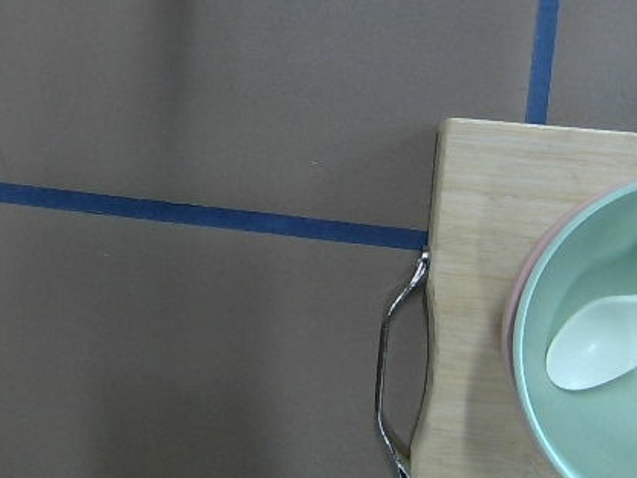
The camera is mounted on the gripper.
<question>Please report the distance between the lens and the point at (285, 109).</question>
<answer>Roughly 13.7 inches.</answer>
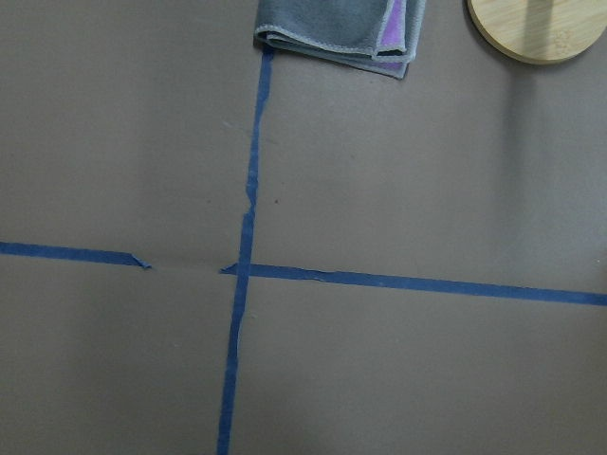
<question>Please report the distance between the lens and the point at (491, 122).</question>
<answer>Roughly 14.8 inches.</answer>
